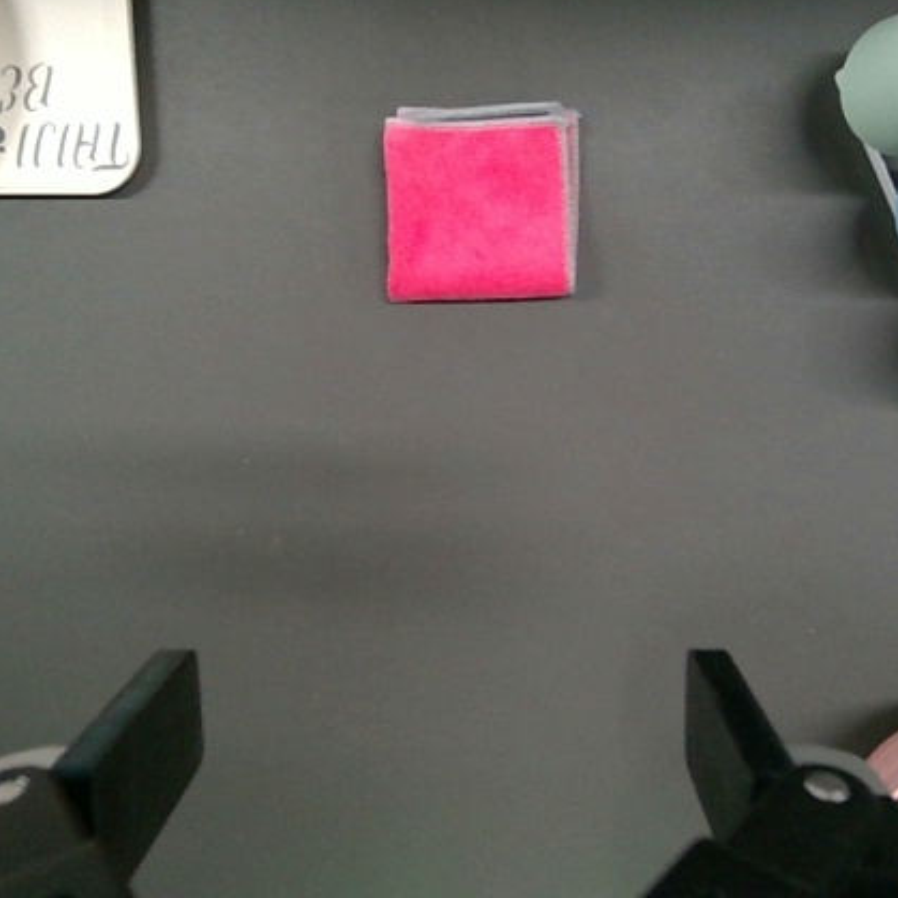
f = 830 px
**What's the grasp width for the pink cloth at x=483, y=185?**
Close to 11.8 cm.

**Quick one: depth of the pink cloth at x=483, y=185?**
I'd say 51.5 cm.

